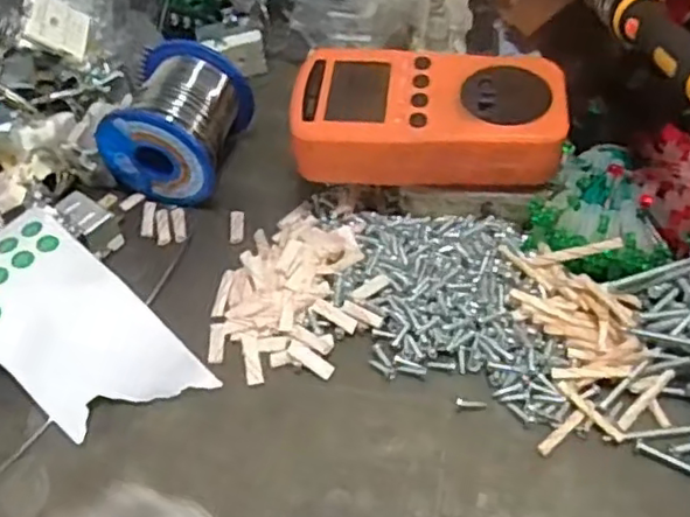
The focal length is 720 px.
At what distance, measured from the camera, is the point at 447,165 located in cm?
33.0

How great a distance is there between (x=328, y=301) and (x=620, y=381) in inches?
5.36

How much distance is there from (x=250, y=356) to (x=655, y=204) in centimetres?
20.4

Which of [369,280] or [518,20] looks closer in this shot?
[369,280]

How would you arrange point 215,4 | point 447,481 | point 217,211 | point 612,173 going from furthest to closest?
point 215,4 > point 217,211 > point 612,173 > point 447,481

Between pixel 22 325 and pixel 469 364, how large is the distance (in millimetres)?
200

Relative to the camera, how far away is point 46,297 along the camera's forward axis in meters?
0.327

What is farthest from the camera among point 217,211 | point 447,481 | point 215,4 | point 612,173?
point 215,4

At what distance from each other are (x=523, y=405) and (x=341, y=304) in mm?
96

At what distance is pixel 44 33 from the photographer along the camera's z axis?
39.9cm

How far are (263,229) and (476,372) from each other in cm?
13.4

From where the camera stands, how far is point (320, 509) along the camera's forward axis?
0.956 feet

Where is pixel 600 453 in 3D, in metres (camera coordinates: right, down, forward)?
(0.108, 0.082, 0.299)

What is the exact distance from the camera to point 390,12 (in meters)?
0.425

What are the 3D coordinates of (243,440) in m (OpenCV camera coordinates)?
(-0.044, 0.079, 0.311)

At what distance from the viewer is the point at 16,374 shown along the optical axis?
1.038 ft

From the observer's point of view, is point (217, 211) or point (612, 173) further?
point (217, 211)

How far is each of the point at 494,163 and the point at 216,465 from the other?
0.181 m

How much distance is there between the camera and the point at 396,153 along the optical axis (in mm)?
328

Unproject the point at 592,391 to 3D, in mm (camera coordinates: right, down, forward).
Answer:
(108, 58, 312)

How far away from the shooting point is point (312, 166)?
1.115ft

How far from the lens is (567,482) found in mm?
292

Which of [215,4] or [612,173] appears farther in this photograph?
[215,4]
